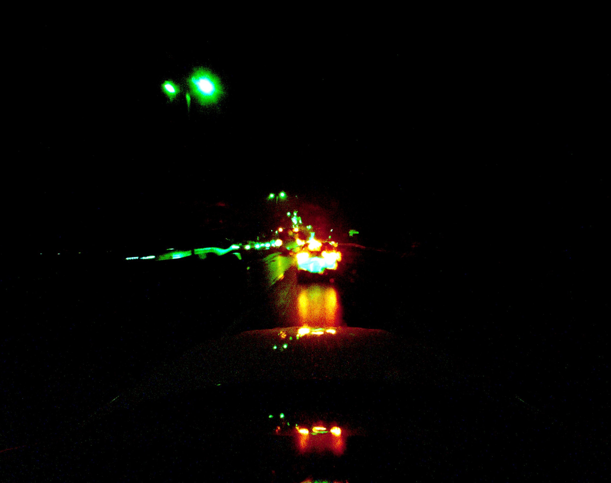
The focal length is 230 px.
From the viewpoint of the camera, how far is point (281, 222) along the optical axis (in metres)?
42.9

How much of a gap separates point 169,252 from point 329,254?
17.5 meters

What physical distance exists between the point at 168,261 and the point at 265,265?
567cm

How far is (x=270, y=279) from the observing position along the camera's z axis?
9022mm

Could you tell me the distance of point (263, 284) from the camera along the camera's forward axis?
8142 millimetres

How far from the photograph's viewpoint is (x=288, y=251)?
2762 cm

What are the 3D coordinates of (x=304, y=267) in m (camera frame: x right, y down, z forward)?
(-0.19, 1.05, 9.11)

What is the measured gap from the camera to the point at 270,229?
4264cm

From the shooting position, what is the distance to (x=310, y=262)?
30.0ft

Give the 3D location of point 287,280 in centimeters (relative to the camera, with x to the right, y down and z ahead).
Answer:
(-88, 155, 897)

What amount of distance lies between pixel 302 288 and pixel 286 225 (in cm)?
3644

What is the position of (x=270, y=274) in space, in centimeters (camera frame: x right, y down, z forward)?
(-181, 158, 1064)

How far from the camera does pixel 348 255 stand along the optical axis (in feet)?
131

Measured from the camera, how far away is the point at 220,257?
51.6 ft

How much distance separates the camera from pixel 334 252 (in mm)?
9834
